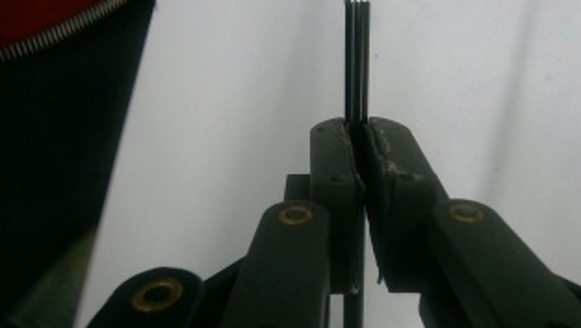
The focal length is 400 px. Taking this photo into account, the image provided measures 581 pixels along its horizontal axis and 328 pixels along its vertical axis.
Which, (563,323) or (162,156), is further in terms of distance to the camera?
(162,156)

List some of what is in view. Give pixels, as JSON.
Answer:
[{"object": "shaft", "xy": [357, 45]}]

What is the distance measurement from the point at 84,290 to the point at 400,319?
15.8 cm

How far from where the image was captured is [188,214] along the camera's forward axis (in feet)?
0.680

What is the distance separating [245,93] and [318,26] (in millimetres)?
50

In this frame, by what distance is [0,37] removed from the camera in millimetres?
254

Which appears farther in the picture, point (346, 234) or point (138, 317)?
point (346, 234)

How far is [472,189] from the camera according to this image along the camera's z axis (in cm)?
17.7

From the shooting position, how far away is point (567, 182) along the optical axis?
0.169 metres

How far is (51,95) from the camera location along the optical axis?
0.243 metres

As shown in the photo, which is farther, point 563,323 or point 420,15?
point 420,15

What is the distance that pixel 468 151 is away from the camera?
0.180 meters

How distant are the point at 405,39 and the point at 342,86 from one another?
38 millimetres

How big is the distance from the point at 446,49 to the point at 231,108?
0.363ft

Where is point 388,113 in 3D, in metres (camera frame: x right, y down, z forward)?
(0.048, -0.024, 0.191)

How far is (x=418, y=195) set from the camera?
7.4 centimetres

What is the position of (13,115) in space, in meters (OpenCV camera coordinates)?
(-0.157, -0.028, 0.245)

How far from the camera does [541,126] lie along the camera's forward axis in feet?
0.571
